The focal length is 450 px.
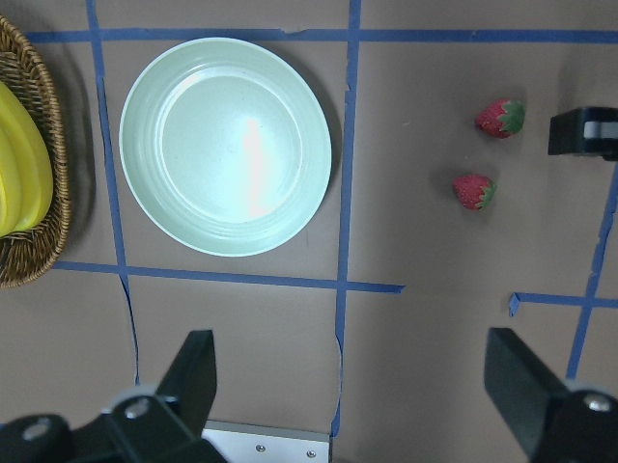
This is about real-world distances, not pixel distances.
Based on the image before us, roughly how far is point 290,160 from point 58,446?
0.345m

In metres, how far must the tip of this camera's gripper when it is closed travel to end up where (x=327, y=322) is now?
0.321

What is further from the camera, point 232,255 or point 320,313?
point 320,313

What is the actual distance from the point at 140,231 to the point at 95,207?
5.2cm

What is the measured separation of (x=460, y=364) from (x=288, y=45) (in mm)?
356

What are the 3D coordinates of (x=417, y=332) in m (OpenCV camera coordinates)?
(0.104, 0.106, 0.465)

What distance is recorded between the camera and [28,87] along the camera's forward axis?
1.391 feet

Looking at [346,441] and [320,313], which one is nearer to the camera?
[320,313]

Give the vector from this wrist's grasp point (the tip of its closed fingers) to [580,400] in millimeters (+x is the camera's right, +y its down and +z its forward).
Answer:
(48, 0, -58)

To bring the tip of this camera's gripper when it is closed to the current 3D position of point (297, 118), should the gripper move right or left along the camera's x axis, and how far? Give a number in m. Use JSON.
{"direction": "left", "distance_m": 0.028}

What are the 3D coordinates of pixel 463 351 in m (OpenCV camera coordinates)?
(0.152, 0.126, 0.466)

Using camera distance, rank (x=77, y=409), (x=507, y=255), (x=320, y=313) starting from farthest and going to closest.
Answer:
(x=77, y=409) → (x=320, y=313) → (x=507, y=255)

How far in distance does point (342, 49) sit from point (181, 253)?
0.841ft

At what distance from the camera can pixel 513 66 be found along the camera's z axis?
377 millimetres

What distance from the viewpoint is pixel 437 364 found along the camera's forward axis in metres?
0.474

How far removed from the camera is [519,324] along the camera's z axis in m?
0.448

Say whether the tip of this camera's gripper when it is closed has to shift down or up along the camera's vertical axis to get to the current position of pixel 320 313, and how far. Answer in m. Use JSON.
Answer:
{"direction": "down", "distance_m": 0.049}

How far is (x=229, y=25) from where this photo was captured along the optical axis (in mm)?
395

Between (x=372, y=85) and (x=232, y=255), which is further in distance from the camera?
(x=232, y=255)

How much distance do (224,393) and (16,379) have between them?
0.873 feet

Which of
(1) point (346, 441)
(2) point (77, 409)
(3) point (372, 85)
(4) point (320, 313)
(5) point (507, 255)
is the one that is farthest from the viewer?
(2) point (77, 409)

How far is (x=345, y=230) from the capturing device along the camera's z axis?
44.1cm

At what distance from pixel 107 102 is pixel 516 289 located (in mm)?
432

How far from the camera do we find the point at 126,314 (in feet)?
1.654

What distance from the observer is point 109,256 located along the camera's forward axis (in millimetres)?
483

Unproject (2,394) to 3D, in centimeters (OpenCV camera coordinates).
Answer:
(-39.6, 20.7, 56.6)

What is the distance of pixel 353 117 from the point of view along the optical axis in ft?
1.332
